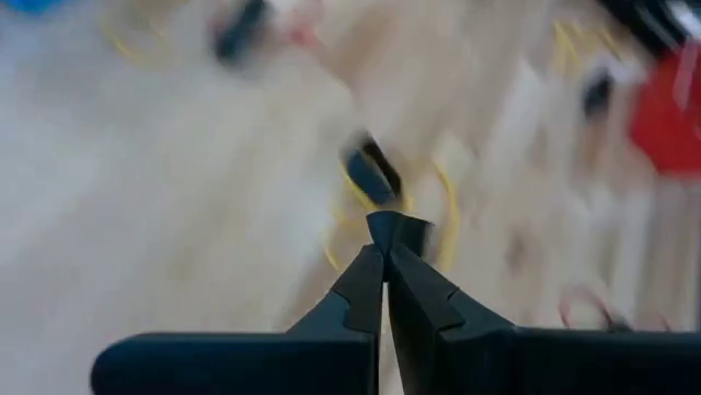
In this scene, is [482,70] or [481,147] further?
[482,70]

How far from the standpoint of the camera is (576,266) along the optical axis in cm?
33.1

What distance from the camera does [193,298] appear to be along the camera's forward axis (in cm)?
20.2

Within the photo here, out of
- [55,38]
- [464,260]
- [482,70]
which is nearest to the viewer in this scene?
[55,38]

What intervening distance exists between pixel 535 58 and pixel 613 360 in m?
0.424

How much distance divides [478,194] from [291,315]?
7.25 inches

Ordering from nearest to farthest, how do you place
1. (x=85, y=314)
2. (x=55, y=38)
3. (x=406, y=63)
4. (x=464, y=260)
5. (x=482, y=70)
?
(x=85, y=314) < (x=55, y=38) < (x=464, y=260) < (x=406, y=63) < (x=482, y=70)

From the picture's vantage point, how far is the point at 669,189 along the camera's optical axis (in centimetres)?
42.5

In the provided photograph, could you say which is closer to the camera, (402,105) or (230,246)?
(230,246)

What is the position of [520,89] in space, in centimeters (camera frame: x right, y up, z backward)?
(17.2, 11.3, -36.1)

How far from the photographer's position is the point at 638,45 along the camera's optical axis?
48.0cm

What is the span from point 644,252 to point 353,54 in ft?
1.209

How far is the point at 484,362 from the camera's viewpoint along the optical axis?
4.3 cm

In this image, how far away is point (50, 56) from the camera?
203 mm

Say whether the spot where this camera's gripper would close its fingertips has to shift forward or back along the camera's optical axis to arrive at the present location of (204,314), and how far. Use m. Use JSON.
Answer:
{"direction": "forward", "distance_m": 0.093}

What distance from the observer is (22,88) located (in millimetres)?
194

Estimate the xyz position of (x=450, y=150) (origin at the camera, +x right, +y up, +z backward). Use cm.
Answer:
(8.4, 4.2, -30.4)

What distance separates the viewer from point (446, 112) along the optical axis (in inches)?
12.33

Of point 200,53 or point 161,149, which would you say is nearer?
point 161,149

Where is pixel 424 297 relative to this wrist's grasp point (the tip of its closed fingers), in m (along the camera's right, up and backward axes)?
(0.004, 0.000, 0.039)

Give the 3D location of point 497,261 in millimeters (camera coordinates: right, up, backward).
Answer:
(121, -51, -295)

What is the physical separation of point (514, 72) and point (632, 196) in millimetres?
196

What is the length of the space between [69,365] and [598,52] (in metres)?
0.583

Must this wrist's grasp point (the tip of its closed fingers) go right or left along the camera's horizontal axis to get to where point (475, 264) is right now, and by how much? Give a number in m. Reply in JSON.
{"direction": "right", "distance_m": 0.089}

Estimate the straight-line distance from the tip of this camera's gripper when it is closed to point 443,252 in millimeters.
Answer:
178

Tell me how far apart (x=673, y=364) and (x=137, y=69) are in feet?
0.879

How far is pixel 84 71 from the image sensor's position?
20.8 centimetres
